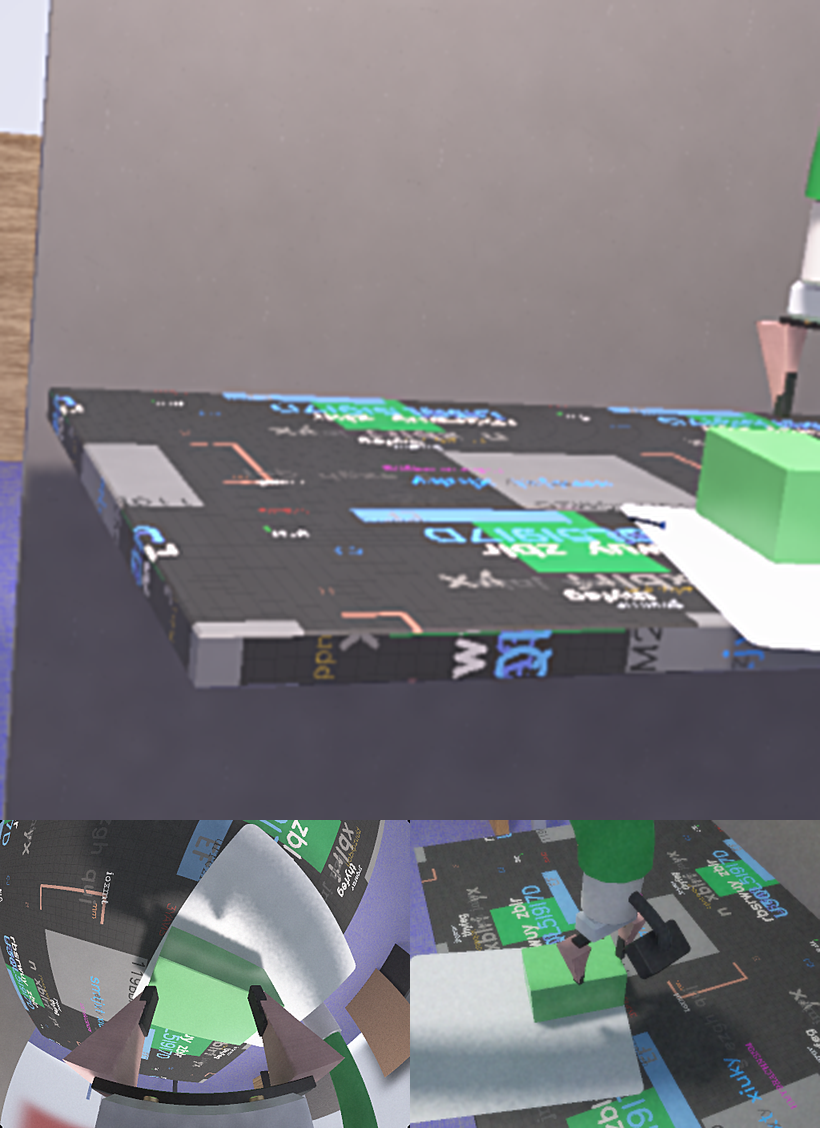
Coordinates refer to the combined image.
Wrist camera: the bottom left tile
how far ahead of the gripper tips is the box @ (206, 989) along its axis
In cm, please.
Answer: Estimated 1.4 cm.
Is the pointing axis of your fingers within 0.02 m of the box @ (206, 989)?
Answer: yes
